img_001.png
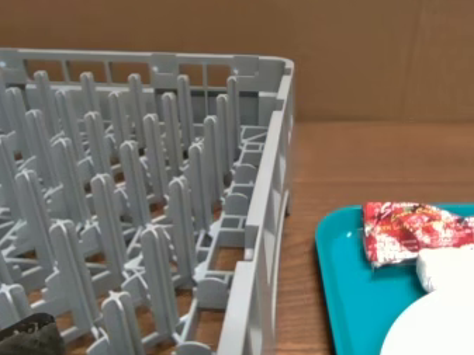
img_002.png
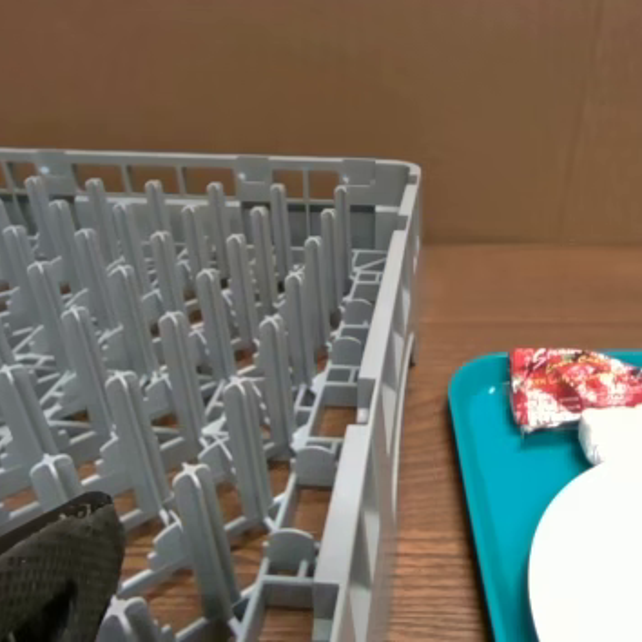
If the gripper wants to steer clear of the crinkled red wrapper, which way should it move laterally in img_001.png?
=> left
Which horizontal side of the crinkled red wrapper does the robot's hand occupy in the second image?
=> left
